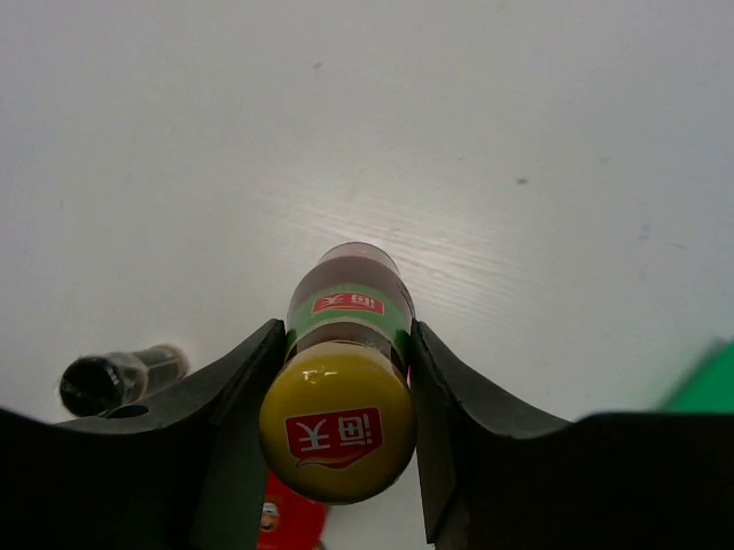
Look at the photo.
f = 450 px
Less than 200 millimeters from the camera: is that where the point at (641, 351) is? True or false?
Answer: False
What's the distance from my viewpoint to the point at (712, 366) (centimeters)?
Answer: 35.0 centimeters
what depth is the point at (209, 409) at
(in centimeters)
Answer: 8.0 centimeters
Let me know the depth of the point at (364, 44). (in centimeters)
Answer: 40.4 centimeters
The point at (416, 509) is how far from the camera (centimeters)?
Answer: 37.3 centimeters
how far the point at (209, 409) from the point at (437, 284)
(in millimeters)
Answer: 319 millimeters
